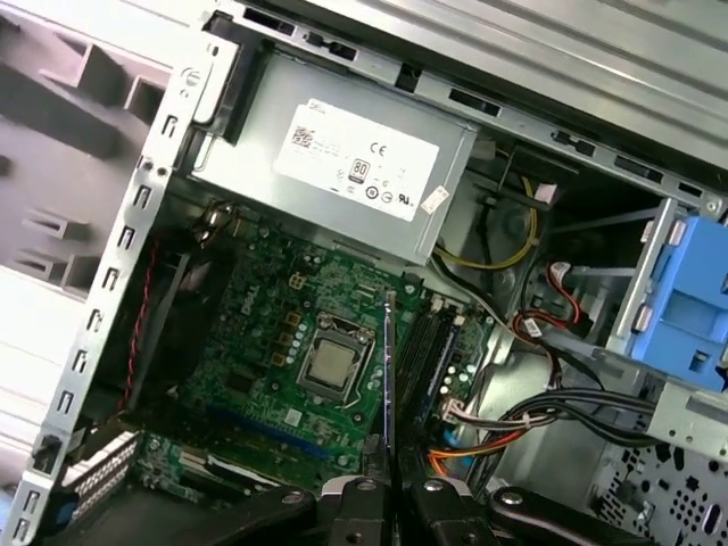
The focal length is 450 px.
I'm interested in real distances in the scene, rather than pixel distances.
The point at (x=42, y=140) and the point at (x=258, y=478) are 33.6 centimeters apart.
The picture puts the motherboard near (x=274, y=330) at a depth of 38.0 centimeters.
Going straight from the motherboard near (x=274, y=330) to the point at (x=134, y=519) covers 17.7 centimeters.
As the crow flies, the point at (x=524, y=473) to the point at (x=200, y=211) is 35.5 centimeters.
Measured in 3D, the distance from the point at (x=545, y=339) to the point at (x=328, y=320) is 16.9 centimeters.
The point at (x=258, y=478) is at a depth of 31.1 centimeters.
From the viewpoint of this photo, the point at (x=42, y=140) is 38.4 centimeters away.
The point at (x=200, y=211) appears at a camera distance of 31.8 centimeters.
